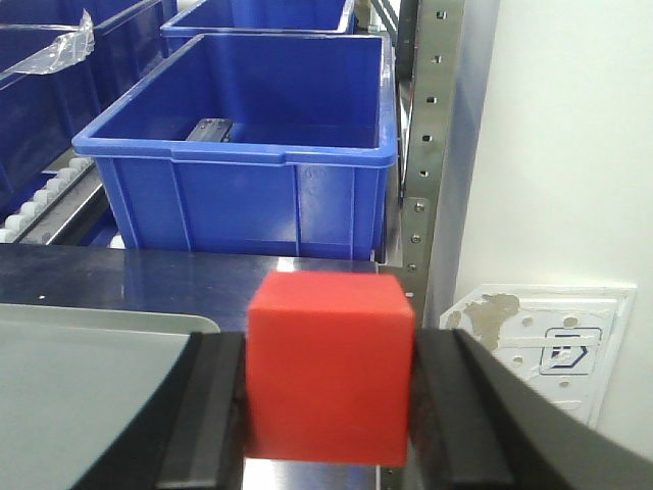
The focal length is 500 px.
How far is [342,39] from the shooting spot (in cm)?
86.2

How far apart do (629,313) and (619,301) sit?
2.9 cm

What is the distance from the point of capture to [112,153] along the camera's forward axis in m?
0.531

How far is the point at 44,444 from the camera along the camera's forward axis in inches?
13.87

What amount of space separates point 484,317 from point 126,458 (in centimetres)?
80.2

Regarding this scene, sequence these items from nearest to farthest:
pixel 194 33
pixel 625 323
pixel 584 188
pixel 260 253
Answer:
pixel 260 253, pixel 584 188, pixel 625 323, pixel 194 33

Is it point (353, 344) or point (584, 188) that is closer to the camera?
point (353, 344)

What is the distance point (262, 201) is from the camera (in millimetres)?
559

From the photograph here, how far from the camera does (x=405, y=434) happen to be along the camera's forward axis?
0.104m

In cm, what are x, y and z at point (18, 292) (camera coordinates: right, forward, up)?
(-31.1, 51.7, -6.7)

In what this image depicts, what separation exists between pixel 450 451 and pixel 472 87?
73.7cm

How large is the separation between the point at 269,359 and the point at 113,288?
479 mm

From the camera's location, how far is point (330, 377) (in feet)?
0.321

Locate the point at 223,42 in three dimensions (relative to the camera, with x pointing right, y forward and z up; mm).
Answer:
(-178, 888, 321)

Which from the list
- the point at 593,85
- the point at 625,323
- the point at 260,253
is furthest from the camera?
the point at 625,323

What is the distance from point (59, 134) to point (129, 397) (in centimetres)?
62.6

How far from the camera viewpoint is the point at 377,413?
0.102 metres

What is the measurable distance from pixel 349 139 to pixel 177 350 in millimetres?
553

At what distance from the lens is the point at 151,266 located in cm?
56.3

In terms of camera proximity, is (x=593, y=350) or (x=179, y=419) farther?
(x=593, y=350)

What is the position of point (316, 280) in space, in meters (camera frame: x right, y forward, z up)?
(-0.002, 0.109, -0.012)

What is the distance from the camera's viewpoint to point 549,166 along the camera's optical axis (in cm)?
72.6

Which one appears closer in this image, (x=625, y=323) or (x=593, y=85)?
(x=593, y=85)
